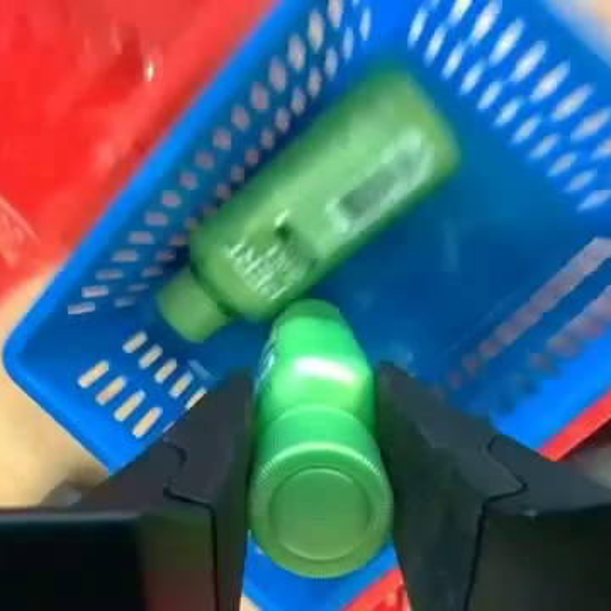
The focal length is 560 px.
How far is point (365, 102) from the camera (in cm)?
14.8
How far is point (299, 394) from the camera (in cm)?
9.3
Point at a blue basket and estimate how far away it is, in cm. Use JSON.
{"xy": [594, 228], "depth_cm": 16.1}
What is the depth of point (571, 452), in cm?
15.0
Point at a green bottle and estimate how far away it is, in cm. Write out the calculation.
Pixel: (367, 162)
Opposite edges: (167, 318), (433, 107)
Size in the image = √((433 - 167)² + (318 - 107)²) = 340 px
Real size ≈ 10.0 cm
Depth = focal length · real size / size in the image = 560 · 10.0 / 340 = 16.5 cm
